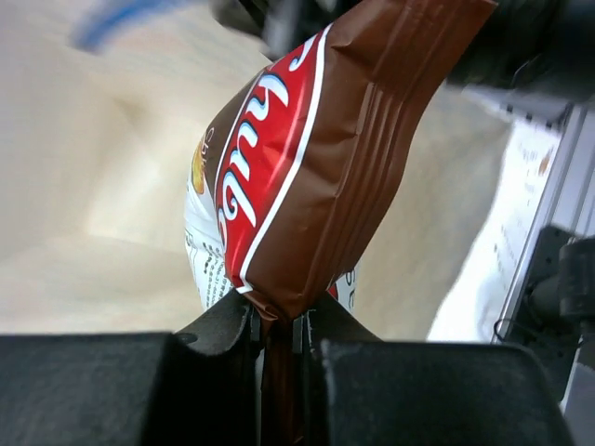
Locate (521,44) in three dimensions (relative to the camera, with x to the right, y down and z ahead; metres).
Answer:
(0.058, -0.049, 0.096)

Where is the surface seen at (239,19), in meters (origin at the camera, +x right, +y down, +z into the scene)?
(-0.031, -0.100, 0.173)

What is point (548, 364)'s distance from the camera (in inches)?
15.64

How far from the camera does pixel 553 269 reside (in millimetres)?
436

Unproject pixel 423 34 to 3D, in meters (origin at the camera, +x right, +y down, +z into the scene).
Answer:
(0.025, -0.039, 0.074)

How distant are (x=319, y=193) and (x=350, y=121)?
0.018m

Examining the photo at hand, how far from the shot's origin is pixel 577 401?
390 millimetres

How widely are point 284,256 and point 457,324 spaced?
1.299ft

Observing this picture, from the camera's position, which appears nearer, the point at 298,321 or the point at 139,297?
the point at 298,321

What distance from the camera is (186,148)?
1.420 ft

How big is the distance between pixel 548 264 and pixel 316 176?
46.5cm

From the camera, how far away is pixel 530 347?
1.328ft

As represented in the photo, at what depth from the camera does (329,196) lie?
0.085 metres

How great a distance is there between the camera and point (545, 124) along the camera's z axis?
20.13 inches

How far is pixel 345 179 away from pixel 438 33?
3.6 cm

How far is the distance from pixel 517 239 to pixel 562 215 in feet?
0.241

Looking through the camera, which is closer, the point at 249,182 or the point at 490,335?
the point at 249,182

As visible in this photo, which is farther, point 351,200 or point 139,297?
point 139,297

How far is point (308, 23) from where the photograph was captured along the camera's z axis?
99 mm

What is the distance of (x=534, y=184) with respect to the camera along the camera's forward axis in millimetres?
482
